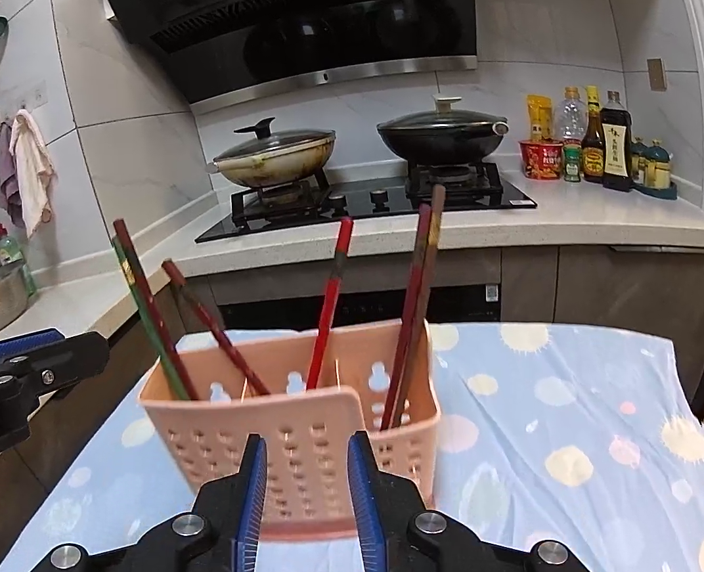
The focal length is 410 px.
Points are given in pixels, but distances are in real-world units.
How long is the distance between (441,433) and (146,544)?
1.087 ft

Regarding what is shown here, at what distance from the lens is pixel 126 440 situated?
38.2cm

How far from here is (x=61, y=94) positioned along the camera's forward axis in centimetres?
66.6

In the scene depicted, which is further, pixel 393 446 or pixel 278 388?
pixel 278 388

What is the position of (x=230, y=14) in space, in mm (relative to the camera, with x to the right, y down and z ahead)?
(-285, -731, 864)

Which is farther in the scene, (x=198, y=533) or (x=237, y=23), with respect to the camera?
(x=237, y=23)

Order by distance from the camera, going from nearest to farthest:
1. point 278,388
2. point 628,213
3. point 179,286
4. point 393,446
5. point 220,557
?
point 220,557 < point 393,446 < point 179,286 < point 278,388 < point 628,213

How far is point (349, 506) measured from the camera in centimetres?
25.7

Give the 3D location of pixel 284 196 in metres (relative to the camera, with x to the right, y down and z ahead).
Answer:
(-0.168, -0.235, 1.027)

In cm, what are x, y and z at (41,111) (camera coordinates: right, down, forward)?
(-69.4, -44.8, 68.1)

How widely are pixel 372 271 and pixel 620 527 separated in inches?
24.35

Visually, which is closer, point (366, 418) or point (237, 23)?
point (366, 418)

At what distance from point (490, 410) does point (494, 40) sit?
3.806ft

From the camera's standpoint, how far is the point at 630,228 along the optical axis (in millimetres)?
659

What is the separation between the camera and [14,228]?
31.16 inches

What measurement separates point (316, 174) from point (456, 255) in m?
0.535

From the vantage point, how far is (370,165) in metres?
1.261

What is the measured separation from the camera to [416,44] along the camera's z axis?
3.307 feet

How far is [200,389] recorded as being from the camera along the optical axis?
0.278 metres

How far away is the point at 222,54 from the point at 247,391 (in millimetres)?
1106

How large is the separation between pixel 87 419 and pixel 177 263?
0.385 m

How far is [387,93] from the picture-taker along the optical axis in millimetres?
1158

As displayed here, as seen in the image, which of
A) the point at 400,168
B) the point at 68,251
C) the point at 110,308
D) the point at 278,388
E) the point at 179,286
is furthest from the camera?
the point at 400,168
